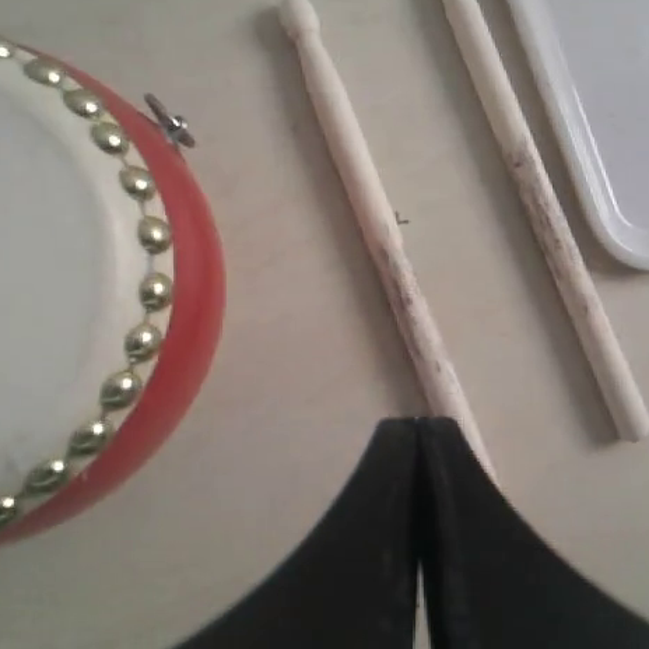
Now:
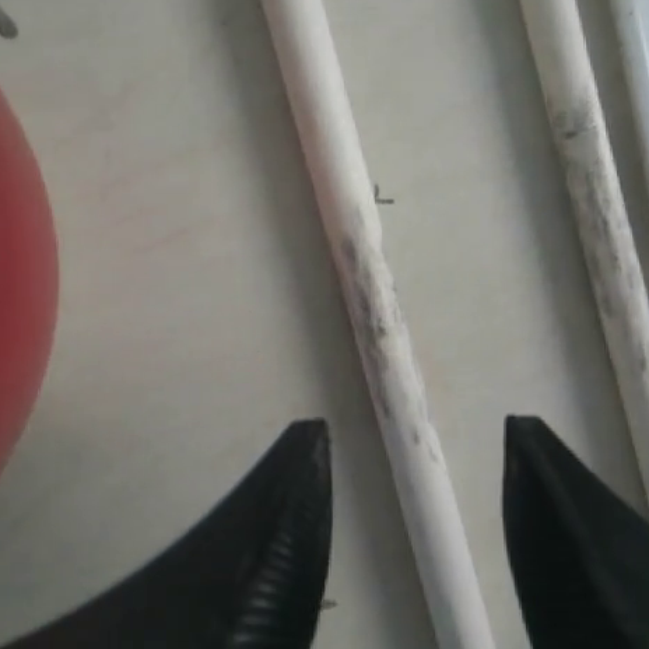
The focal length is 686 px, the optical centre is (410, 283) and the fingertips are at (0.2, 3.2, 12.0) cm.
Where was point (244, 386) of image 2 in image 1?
[327, 346]
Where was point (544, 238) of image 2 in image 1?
[510, 234]
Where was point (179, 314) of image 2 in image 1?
[284, 304]
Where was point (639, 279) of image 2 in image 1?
[577, 253]
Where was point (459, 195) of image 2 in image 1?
[450, 211]
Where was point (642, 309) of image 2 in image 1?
[581, 273]
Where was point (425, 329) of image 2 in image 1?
[441, 301]
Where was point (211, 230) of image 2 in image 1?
[298, 251]
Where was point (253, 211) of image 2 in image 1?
[322, 236]
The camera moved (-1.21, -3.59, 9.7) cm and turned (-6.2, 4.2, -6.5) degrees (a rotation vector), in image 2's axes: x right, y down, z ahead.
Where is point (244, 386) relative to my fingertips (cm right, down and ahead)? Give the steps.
Match in image 1: (327, 346)
Lens distortion: small
Corrected for the turn = (327, 346) rotated by (6.2, -4.2, 6.5) degrees = (273, 259)
Disparity in y = 259 - 386 = -127 px
Pixels from centre = 259 - 283 = -24 px
Depth = (focal length · move down - pixels from centre · move ahead) / disparity = (686 · (-3.59) - (-24) · 9.7) / (-127) = (-2462.74 - (-232.8)) / (-127) = -2229.94 / (-127) = 17.6 cm
Right of the camera = (x - centre x) · depth / focal length = (244 - 410) · 17.6 / 686 = -4.3 cm
Down from the camera = (y - centre y) · depth / focal length = (386 - 283) · 17.6 / 686 = 2.6 cm
Offset = (right, down, depth) - fingertips = (-4.3, 2.6, 17.6) - (0.2, 3.2, 12.0) = (-4.5, -0.6, 5.6) cm
Would closing now pinch that exact spot? no
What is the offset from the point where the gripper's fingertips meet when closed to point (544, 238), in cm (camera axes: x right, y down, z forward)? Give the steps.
Match in image 1: (510, 234)
Lens distortion: small
Corrected for the turn = (510, 234) rotated by (6.2, -4.2, 6.5) degrees = (469, 168)
Disparity in x = 469 - 544 = -75 px
Pixels from centre = 469 - 410 = 59 px
Depth = (focal length · move right - pixels from centre · move ahead) / disparity = (686 · (-1.21) - 59 · 9.7) / (-75) = (-830.06 - 572.3) / (-75) = -1402.36 / (-75) = 18.7 cm
Right of the camera = (x - centre x) · depth / focal length = (544 - 410) · 18.7 / 686 = 3.7 cm
Down from the camera = (y - centre y) · depth / focal length = (238 - 283) · 18.7 / 686 = -1.2 cm
Offset = (right, down, depth) - fingertips = (3.7, -1.2, 18.7) - (0.2, 3.2, 12.0) = (3.5, -4.4, 6.7) cm
Would closing now pinch that exact spot? no
